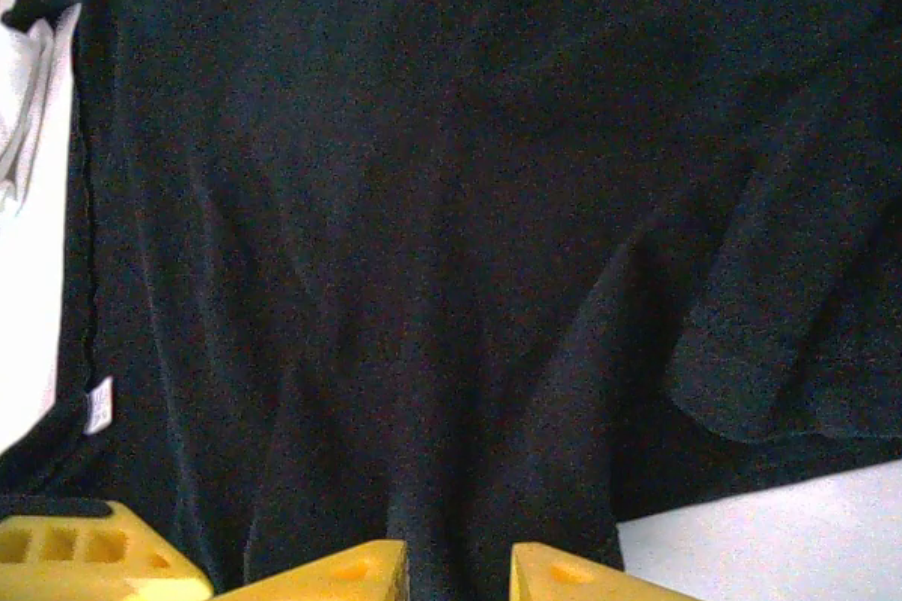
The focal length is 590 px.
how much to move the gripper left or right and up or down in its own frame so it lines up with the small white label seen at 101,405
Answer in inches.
7.8 in left / 3.8 in down
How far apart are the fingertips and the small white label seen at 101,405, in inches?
About 11.9 in
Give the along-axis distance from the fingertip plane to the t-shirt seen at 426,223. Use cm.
About 13.1 cm
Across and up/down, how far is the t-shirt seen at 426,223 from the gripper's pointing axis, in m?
0.011 m left / 0.023 m up
